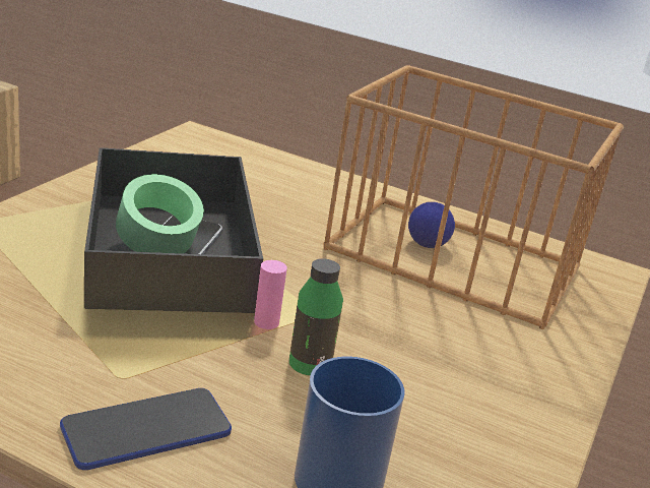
Which is more close to camera, the cylinder at pixel (270, 294) or the phone at pixel (143, 428)?
the phone
Checking: how far is the bottle at pixel (317, 317) from the mug at pixel (344, 434) in cm?
approx. 19.8cm
What depth does the camera see the mug at pixel (344, 434) at in cm?
approx. 73.4cm
Tell me how far into the scene the bottle at pixel (317, 317) sits, measured from the camera. In cm, please.
approx. 91.3cm
